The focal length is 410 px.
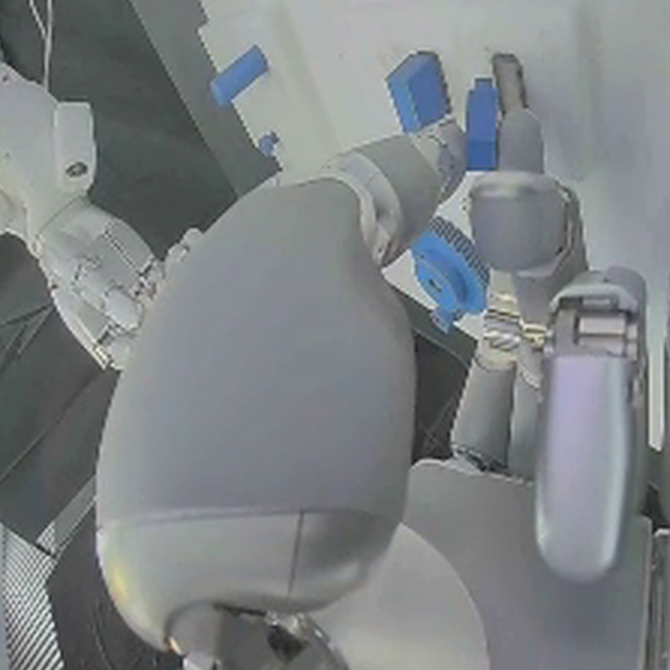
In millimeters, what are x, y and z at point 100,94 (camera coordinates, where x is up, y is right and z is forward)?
(469, -654, 935)

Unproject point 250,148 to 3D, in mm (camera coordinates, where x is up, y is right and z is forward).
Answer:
(182, -111, 487)

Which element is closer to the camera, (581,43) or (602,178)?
(581,43)

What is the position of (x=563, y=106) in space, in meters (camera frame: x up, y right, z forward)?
(0.054, 0.067, 0.098)

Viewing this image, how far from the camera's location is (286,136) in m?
0.297

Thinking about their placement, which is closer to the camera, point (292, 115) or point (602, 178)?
point (602, 178)

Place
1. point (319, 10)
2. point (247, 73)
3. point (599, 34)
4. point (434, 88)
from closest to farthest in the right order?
point (599, 34) → point (434, 88) → point (319, 10) → point (247, 73)

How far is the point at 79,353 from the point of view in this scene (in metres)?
1.143

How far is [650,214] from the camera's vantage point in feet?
0.338

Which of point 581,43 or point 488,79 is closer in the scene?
point 581,43

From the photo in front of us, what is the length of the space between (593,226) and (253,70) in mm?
212

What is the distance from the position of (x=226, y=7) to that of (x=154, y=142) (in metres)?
0.949

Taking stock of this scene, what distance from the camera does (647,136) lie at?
0.285 ft

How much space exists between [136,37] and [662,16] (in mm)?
1188

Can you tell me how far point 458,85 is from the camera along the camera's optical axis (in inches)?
5.09

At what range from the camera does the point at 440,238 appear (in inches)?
8.37

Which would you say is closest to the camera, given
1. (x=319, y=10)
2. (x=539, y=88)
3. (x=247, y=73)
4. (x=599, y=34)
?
(x=599, y=34)

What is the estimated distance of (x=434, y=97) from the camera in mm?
134

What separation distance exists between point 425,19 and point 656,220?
10.0cm

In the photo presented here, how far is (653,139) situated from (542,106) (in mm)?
36

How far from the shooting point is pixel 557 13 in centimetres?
8.1

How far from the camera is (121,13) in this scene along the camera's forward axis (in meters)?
0.862

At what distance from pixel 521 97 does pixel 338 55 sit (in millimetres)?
116
